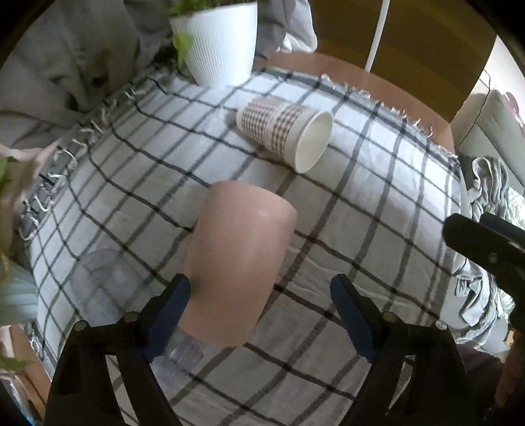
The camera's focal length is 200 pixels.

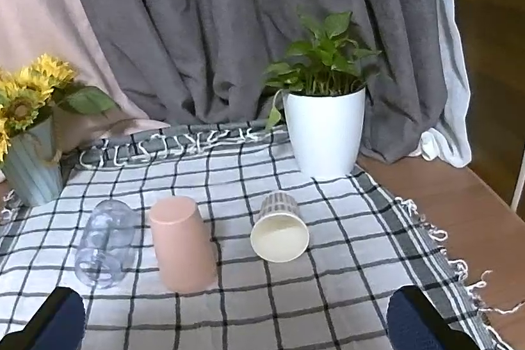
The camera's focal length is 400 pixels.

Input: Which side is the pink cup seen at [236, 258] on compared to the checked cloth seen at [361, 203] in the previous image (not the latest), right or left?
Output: left
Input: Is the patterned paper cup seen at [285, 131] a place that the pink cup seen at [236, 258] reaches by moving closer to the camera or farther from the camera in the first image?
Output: farther
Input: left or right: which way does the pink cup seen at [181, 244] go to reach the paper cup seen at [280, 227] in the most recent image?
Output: right
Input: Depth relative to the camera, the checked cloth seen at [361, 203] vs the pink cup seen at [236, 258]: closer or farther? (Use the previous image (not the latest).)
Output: farther
